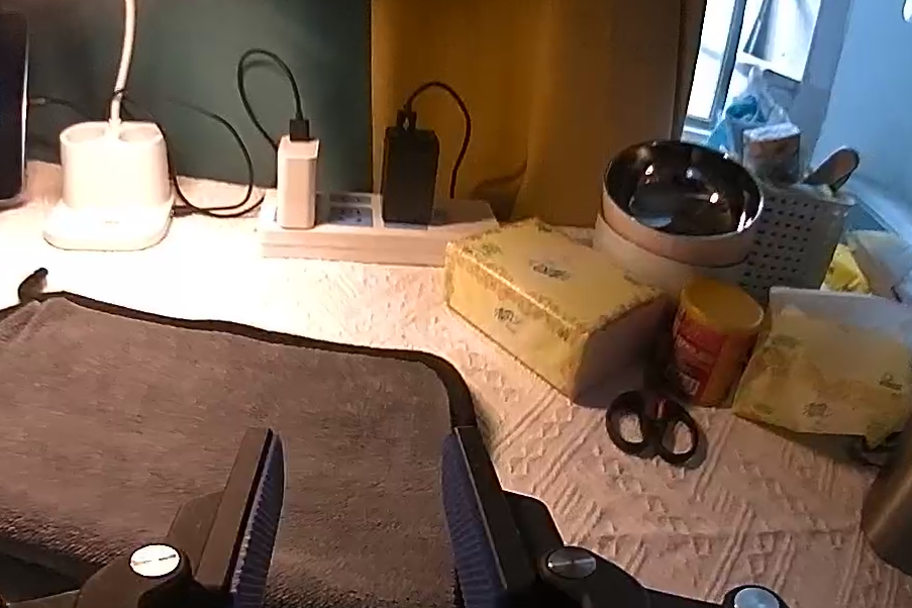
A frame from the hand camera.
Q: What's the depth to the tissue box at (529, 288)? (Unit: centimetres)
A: Roughly 36.2 centimetres.
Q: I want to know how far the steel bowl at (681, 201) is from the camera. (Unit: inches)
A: Roughly 16.0 inches.
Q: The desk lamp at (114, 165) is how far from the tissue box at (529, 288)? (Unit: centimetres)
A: Roughly 33.1 centimetres.
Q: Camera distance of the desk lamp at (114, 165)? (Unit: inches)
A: Roughly 18.4 inches.
